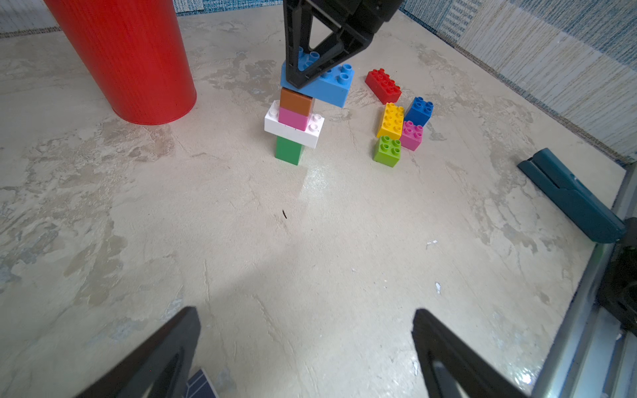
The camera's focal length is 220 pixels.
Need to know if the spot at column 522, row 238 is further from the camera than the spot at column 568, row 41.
No.
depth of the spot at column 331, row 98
Roughly 8.6 inches.
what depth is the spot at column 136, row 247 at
Roughly 8.4 inches.
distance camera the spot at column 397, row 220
Roughly 11.0 inches.
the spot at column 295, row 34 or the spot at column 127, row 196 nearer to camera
The spot at column 295, row 34.
